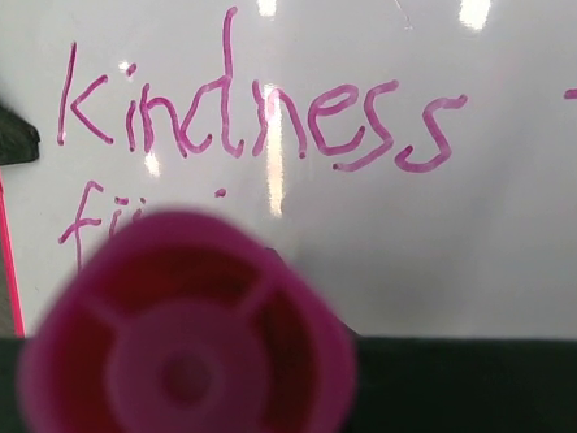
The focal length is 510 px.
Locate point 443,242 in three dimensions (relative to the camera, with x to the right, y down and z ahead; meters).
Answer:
(0.043, 0.007, 0.147)

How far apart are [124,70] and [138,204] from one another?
0.050m

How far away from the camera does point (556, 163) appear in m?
0.130

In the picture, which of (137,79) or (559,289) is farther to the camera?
(137,79)

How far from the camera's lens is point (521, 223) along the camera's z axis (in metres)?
0.137

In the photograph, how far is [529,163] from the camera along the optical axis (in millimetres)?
132

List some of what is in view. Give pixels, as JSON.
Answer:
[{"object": "marker", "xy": [189, 373]}]

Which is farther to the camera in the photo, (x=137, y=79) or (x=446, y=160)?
(x=137, y=79)

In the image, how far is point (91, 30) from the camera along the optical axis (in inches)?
6.93

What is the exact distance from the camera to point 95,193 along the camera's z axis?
0.650 ft

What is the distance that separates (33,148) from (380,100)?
14.4 centimetres

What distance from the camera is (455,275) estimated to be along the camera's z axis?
5.85 inches

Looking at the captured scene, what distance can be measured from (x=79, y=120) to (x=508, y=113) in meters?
0.149

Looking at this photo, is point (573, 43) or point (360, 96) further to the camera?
point (360, 96)

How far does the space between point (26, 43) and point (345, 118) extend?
134 mm

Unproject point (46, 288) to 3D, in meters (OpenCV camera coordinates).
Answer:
(-0.113, 0.033, 0.229)

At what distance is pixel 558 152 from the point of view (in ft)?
0.424

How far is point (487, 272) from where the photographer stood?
0.475ft
